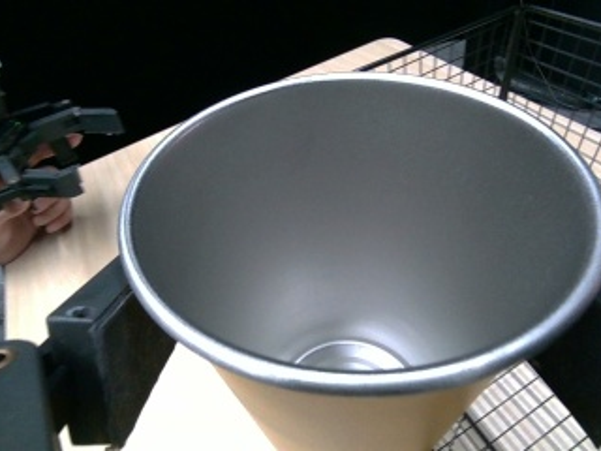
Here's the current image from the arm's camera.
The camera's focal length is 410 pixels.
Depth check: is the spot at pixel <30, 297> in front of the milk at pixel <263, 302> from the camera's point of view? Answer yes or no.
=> Not visible
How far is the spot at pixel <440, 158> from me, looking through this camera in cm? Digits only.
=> 9.1
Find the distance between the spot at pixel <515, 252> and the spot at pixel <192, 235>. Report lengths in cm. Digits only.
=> 6.5
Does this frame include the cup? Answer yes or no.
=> Yes
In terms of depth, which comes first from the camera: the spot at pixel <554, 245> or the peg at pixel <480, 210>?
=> No peg in view
